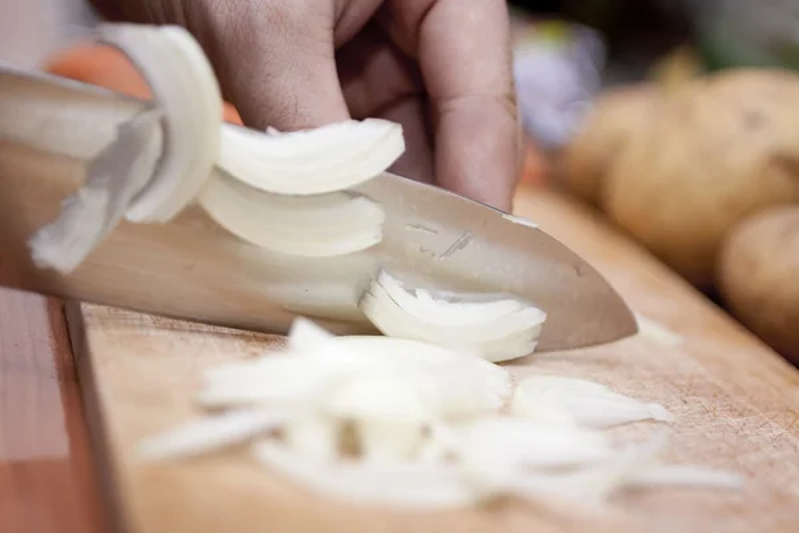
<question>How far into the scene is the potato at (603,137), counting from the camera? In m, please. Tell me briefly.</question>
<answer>Roughly 0.486 m.</answer>
